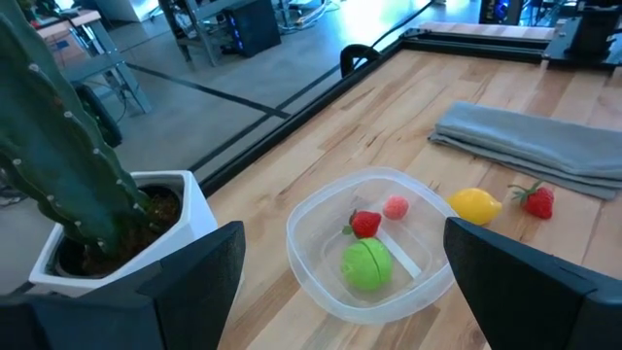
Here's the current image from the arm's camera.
Question: From the wrist camera view, how far is the yellow toy lemon from the fingertips, in millimetres? Roughly is fine.
Answer: 294

Question: The pink toy, relative to the gripper: left side or right side?
Answer: right

Question: What's the lateral misalignment of the red strawberry located at [363, 219] relative to the jaws, in millimetres? Roughly is fine. Count right as positive.
Answer: +47

